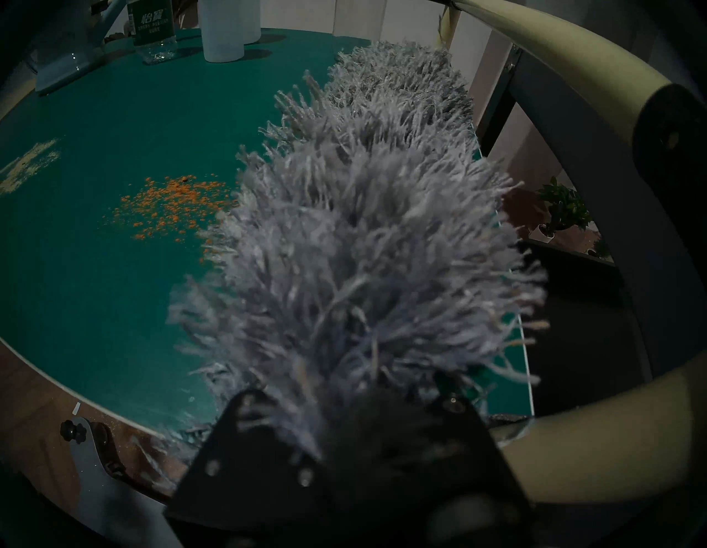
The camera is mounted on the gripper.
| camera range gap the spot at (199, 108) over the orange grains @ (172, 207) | 7.1 centimeters |
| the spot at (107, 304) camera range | 11.0 centimeters |
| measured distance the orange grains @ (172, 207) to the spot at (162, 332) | 7.9 centimeters |
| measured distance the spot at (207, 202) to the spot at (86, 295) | 8.1 centimeters |
